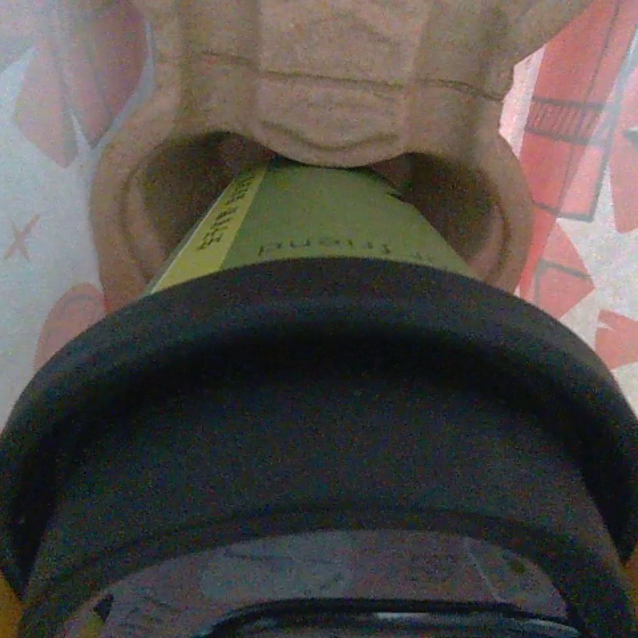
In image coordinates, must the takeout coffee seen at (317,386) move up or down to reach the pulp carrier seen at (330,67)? up
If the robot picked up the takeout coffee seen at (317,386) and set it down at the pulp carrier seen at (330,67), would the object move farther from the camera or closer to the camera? farther
